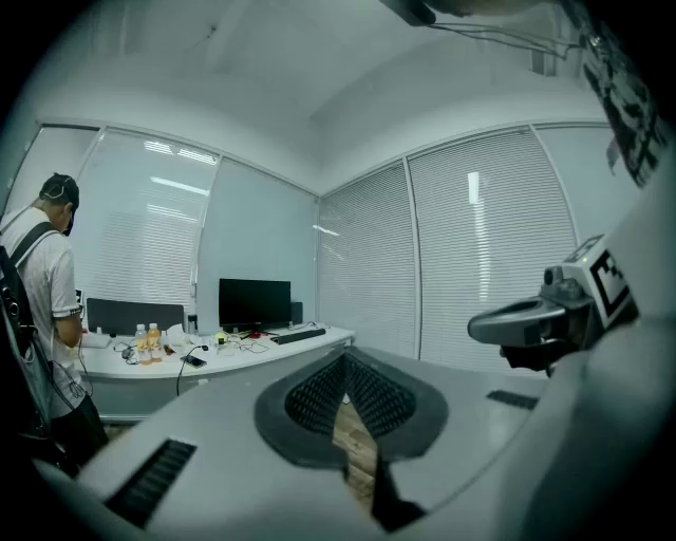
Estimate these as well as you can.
What's the distance to the black monitor located at (254, 304) from the camera position? In centimeters, please. Answer: 117.4cm
From the camera's point of view, is pixel (426, 222) or pixel (209, 242) farther away? Answer: Pixel (209, 242)
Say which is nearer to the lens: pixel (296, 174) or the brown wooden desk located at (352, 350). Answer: Brown wooden desk not visible
